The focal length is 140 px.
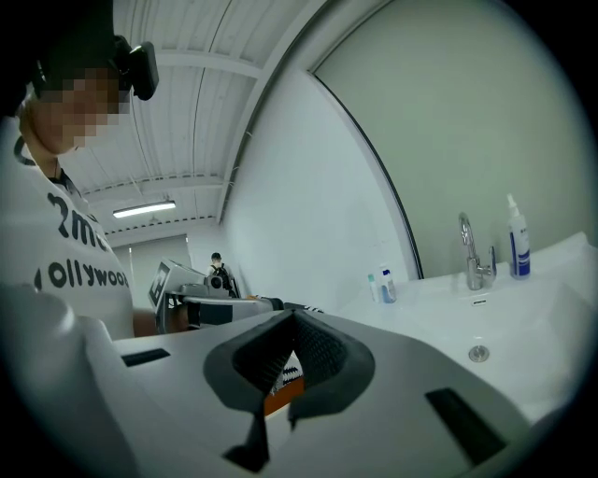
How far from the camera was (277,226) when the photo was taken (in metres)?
1.291

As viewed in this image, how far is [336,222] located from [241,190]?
173.7cm

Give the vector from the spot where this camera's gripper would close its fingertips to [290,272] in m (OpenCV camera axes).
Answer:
(-0.060, 0.234, 1.131)

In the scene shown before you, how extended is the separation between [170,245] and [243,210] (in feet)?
8.959

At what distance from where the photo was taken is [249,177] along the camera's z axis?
5.399 ft

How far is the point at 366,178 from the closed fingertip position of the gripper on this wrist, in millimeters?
665

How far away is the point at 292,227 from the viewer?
1.095 meters

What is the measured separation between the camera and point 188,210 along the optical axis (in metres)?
2.847

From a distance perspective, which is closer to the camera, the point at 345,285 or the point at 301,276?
the point at 345,285

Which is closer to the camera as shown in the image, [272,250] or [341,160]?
[341,160]

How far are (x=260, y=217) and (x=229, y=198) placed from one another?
1.594 m

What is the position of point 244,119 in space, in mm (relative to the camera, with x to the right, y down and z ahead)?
(-593, -1351, 1231)

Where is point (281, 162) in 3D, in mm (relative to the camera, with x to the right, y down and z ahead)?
(-131, -637, 1074)

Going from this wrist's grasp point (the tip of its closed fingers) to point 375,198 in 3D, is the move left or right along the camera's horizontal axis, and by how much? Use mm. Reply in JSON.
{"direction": "right", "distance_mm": 353}

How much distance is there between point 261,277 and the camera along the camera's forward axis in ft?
6.028

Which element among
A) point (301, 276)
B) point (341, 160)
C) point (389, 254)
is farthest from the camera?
point (301, 276)

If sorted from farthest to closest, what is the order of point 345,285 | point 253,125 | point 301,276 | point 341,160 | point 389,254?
point 253,125
point 301,276
point 345,285
point 341,160
point 389,254

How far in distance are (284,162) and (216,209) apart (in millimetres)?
3042

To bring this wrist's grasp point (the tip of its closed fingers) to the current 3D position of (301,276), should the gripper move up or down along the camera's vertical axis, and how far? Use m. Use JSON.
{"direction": "down", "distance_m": 0.244}

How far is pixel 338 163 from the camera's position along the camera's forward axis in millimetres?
678

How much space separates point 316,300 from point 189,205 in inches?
131.40

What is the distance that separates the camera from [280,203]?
1178mm

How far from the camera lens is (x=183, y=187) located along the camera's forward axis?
1.854 metres

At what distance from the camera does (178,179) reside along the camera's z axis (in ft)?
5.950

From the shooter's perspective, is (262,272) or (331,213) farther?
(262,272)

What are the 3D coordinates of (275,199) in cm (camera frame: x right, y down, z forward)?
(-20.4, -37.0, 124.4)

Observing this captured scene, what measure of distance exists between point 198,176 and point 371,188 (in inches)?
103.67
